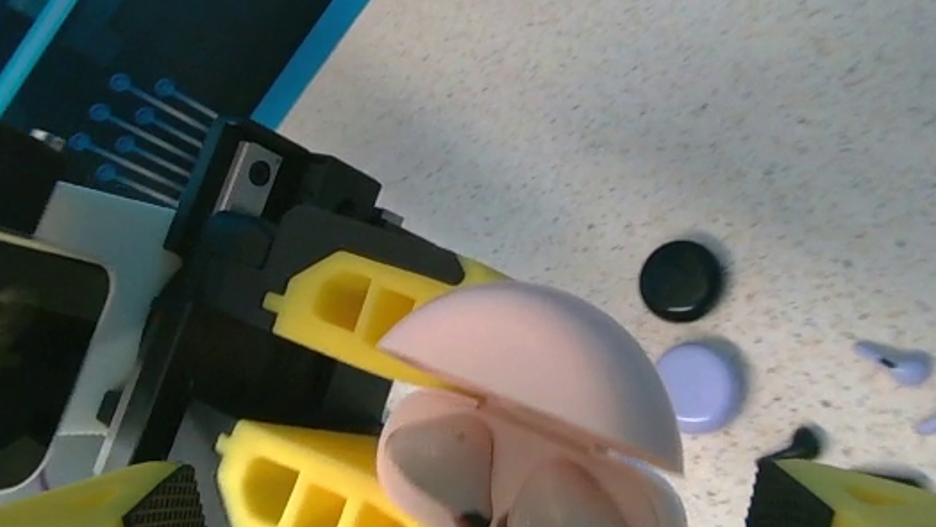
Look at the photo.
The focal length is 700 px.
If only the left half of the picture were blacked out, would the black case @ (679, 279) be mostly blacked out too?
Answer: No
Moving sideways at a steady speed, the black earbud @ (795, 440) would exit the picture slowest by heading which way, left or right?
Answer: Left
